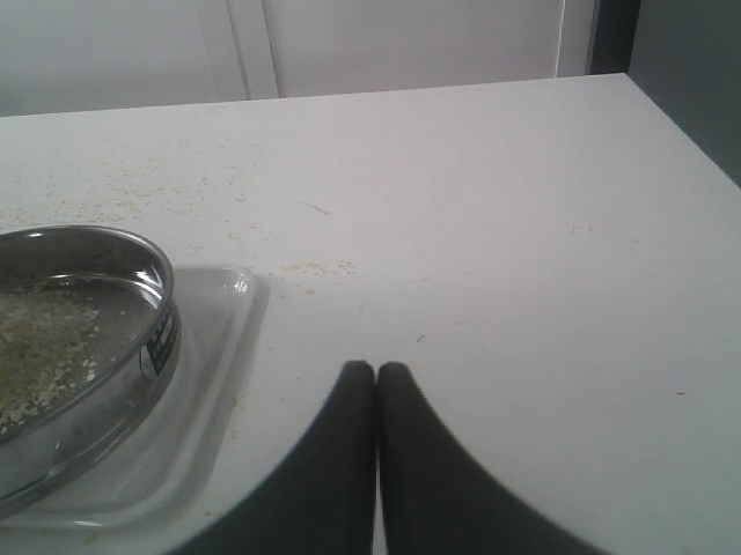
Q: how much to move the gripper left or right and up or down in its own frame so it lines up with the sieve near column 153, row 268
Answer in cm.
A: Shift 13.4 centimeters to the left and 6.1 centimeters down.
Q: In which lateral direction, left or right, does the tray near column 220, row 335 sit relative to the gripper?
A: The answer is left.
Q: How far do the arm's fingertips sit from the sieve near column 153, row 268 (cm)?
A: Approximately 27.8 centimeters.
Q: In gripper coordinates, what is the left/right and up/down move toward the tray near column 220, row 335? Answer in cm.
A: In the gripper's own frame, pointing the fingers straight at the tray near column 220, row 335 calls for a shift of 9.4 centimeters to the left and 10.4 centimeters down.
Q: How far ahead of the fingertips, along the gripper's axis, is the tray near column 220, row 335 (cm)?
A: It's 22.6 centimeters.
